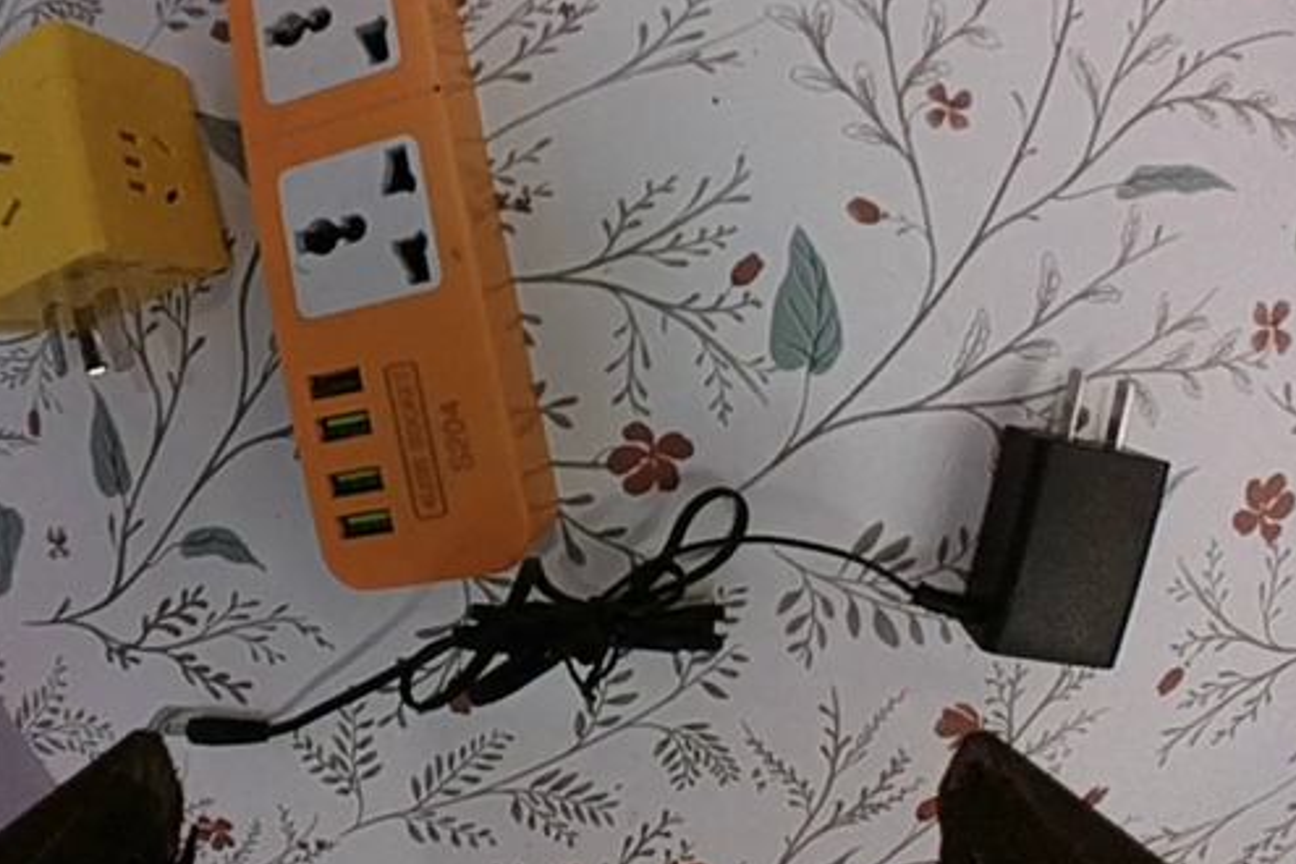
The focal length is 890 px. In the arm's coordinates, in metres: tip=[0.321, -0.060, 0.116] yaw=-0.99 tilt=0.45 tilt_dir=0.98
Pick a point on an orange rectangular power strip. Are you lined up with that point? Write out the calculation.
Orange rectangular power strip: pixel (422, 449)
Spot straight below the gripper: (643, 570)
Error right in the picture ≈ -0.045 m
Error up in the picture ≈ 0.026 m
Picture right, in the arm's axes = (cos(yaw), sin(yaw)) = (cos(-0.99), sin(-0.99)) = (0.549, -0.836)
Picture up, in the arm's axes = (-sin(yaw), cos(yaw)) = (0.836, 0.549)
Move = error right * picture right + error up * picture up = -0.045 * (0.549, -0.836) + 0.026 * (0.836, 0.549) = (-0.003, 0.052) m
Target = tip + move = (0.321, -0.060) + (-0.003, 0.052) = (0.318, -0.008) m
Length of the move = sqrt((-0.003)^2 + 0.052^2) = 0.052 m
Lined up (within 0.02 m)? 0.052 >= 0.02, so no
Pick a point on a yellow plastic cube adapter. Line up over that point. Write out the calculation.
Yellow plastic cube adapter: pixel (69, 208)
Spot straight below the gripper: (643, 570)
Error right in the picture ≈ -0.118 m
Error up in the picture ≈ 0.079 m
Picture right, in the arm's axes = (cos(yaw), sin(yaw)) = (cos(-0.99), sin(-0.99)) = (0.549, -0.836)
Picture up, in the arm's axes = (-sin(yaw), cos(yaw)) = (0.836, 0.549)
Move = error right * picture right + error up * picture up = -0.118 * (0.549, -0.836) + 0.079 * (0.836, 0.549) = (0.001, 0.142) m
Target = tip + move = (0.321, -0.060) + (0.001, 0.142) = (0.322, 0.082) m
Length of the move = sqrt(0.001^2 + 0.142^2) = 0.142 m
Lined up already (within 0.02 m)? 0.142 >= 0.02, so no
